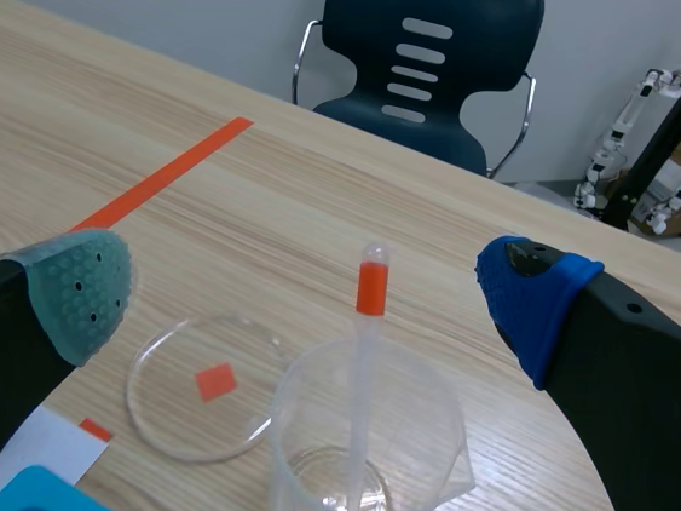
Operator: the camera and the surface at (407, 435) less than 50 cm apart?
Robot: Yep.
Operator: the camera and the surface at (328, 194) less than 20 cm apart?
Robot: Nope.
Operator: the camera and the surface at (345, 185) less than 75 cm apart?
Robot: Yep.
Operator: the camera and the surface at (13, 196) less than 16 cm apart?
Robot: Nope.
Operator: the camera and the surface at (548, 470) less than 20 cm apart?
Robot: Nope.
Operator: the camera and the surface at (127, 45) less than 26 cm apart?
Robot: Nope.
